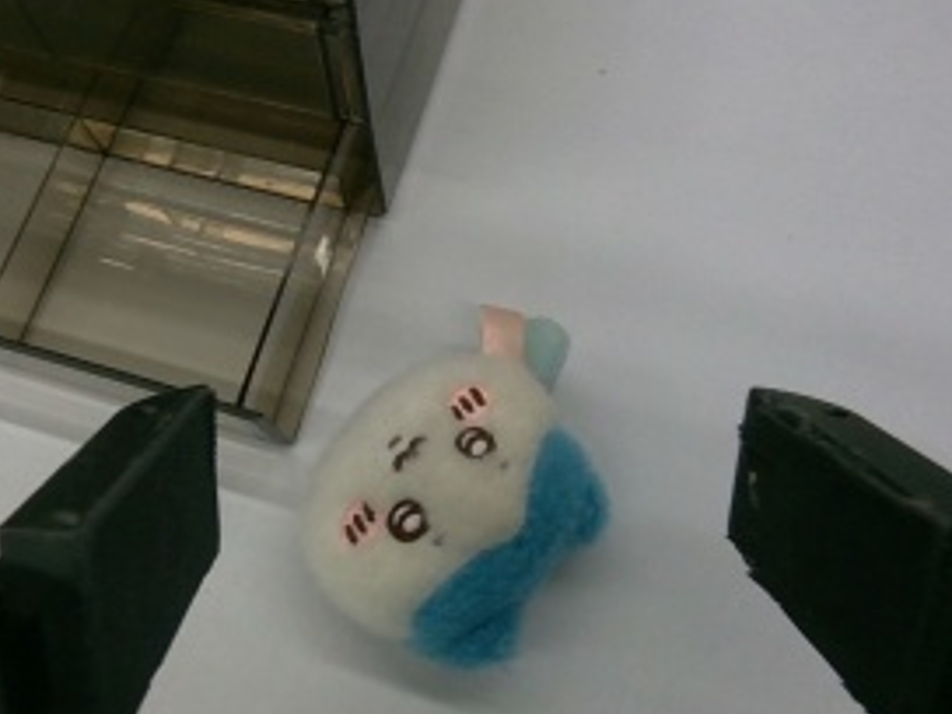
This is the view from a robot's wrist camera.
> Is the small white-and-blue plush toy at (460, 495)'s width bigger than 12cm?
Nope
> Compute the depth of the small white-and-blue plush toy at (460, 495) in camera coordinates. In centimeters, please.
14.3cm
